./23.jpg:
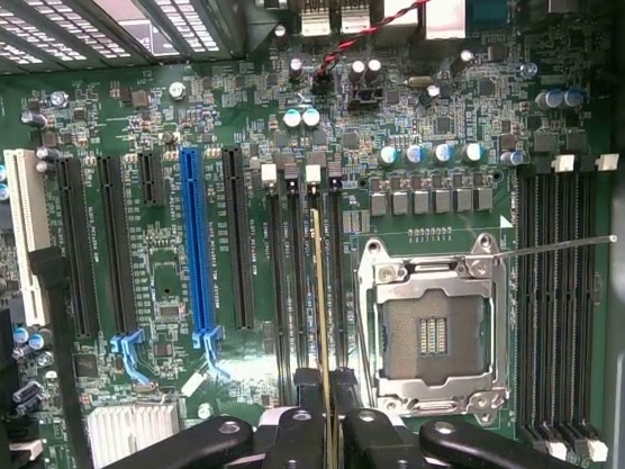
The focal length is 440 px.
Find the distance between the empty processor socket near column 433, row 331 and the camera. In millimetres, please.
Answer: 230 mm.
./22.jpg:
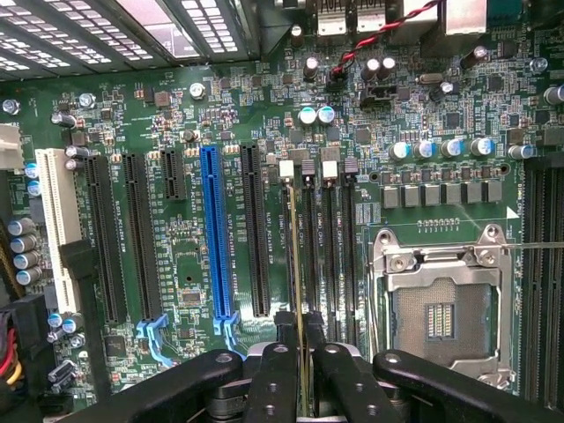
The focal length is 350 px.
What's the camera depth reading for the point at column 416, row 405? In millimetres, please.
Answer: 94 mm.
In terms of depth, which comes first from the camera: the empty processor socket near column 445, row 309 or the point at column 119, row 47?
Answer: The point at column 119, row 47.
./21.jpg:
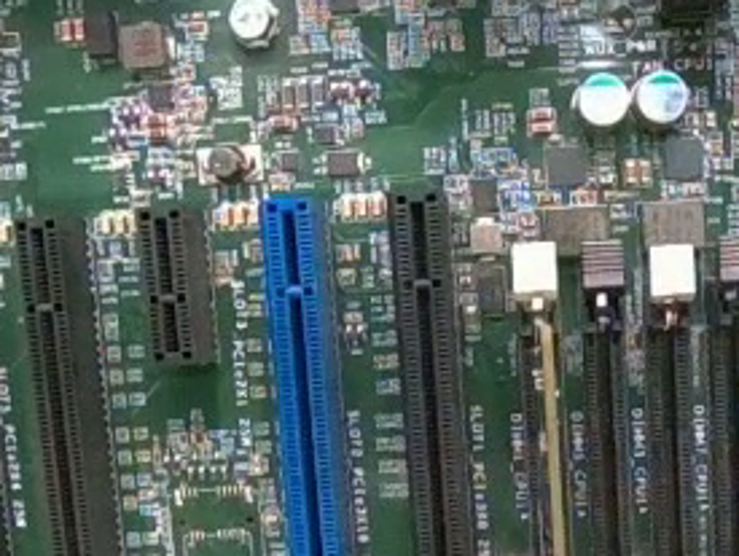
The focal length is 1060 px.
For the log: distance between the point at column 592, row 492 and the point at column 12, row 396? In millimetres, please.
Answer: 102 mm.
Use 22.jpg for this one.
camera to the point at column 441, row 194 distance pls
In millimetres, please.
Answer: 182 mm.
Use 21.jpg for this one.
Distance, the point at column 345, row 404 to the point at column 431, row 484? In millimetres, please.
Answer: 21 mm.
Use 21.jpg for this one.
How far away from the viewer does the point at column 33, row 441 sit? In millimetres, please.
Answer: 192 mm.
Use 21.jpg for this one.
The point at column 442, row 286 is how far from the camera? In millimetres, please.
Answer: 173 mm.
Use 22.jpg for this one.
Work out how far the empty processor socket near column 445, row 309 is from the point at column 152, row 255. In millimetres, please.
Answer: 163 mm.
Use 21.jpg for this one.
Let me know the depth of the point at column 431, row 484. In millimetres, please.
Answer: 174 mm.
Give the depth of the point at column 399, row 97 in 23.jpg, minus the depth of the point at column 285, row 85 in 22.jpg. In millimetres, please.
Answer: 42 mm.
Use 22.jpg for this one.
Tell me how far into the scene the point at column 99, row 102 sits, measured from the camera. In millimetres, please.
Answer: 184 mm.
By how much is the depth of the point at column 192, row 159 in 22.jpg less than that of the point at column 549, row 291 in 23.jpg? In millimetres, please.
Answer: 42 mm.
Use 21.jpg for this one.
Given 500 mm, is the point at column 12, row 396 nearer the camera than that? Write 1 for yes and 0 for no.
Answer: 1
